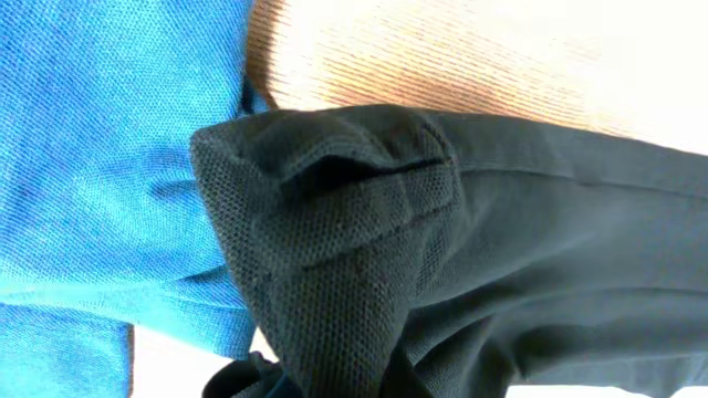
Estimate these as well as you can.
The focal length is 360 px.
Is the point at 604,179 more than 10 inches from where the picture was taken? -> no
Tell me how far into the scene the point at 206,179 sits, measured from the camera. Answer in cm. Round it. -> The camera sees the point at 206,179 at a depth of 7 centimetres.
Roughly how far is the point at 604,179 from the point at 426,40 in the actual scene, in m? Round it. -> The direct distance between the point at 604,179 and the point at 426,40 works out to 0.13 metres.
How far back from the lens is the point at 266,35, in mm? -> Seen from the camera, the point at 266,35 lies at a depth of 132 millimetres.
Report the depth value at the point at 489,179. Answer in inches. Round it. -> Along the camera's viewing axis, the point at 489,179 is 6 inches out.
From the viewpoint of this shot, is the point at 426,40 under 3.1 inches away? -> no
